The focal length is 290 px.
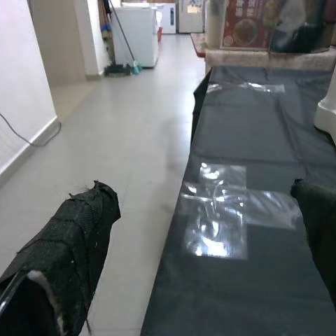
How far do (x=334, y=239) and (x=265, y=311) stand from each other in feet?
0.462

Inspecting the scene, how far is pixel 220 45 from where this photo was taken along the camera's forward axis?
111.1cm

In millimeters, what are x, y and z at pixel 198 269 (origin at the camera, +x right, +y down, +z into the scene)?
(25, 81, 224)

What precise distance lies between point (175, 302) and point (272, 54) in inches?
42.54

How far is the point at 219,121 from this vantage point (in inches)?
18.85

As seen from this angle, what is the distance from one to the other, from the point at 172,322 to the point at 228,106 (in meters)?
0.426

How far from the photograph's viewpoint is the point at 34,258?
63 millimetres

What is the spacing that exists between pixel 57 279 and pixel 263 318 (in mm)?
170

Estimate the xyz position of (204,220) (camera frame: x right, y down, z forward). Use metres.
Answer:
(0.036, 0.050, 0.272)

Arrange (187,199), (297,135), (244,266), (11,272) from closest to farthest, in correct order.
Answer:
(11,272) < (244,266) < (187,199) < (297,135)

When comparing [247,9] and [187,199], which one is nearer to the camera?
[187,199]

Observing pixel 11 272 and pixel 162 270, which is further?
pixel 162 270

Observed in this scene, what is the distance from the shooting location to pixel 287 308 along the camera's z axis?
19.1 cm

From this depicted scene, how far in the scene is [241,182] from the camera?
12.67 inches

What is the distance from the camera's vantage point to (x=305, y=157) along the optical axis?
0.368 m

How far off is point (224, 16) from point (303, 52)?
341 mm

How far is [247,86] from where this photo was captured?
25.38 inches

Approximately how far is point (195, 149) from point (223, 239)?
172mm

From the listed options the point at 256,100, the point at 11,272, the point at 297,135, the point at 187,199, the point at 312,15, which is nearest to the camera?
the point at 11,272

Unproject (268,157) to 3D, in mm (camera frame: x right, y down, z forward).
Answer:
(135, -14, 371)

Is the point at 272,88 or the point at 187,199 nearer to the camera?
the point at 187,199

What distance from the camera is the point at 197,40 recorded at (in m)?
1.241

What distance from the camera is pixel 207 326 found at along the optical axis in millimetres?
186
